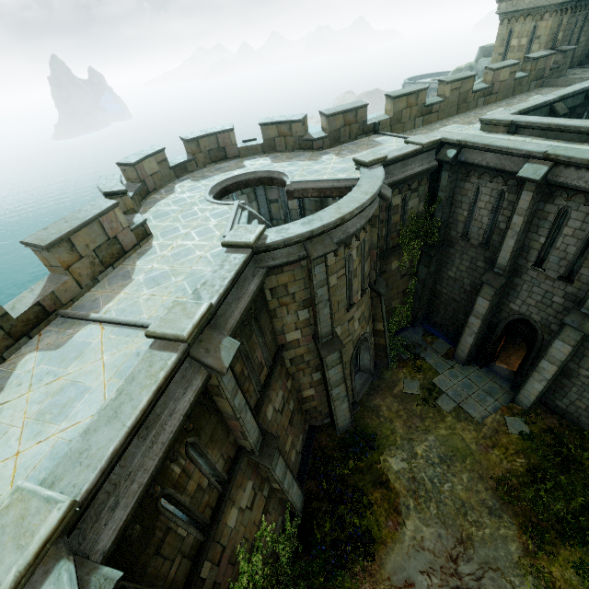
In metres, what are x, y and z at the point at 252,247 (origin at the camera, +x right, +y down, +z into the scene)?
(-1.07, -1.21, 7.50)

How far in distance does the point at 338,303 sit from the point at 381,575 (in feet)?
31.0

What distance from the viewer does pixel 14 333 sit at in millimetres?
6023

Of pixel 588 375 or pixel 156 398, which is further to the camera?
pixel 588 375

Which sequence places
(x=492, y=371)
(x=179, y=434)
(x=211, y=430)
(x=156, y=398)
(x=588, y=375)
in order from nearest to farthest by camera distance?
(x=156, y=398) < (x=179, y=434) < (x=211, y=430) < (x=588, y=375) < (x=492, y=371)

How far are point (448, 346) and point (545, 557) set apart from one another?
29.0 ft

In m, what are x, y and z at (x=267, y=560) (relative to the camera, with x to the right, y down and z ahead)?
(-0.83, 8.15, 9.01)

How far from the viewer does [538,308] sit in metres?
12.1

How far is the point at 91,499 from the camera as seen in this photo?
12.5ft

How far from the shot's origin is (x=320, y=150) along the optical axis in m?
14.2

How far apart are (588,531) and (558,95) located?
19.0 metres

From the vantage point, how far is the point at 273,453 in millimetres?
8727

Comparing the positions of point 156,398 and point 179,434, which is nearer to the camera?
point 156,398

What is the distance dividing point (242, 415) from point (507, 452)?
38.6 ft

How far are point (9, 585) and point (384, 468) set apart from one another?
12600 millimetres

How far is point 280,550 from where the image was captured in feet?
33.5

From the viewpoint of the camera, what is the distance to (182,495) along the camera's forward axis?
598 centimetres

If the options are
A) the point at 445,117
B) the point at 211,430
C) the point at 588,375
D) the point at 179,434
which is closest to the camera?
the point at 179,434

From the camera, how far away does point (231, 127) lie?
46.9ft

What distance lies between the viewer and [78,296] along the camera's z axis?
723 cm

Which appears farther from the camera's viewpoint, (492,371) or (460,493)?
(492,371)

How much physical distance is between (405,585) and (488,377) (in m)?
9.76

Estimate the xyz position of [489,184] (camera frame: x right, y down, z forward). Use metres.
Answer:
(7.87, -4.45, 11.91)
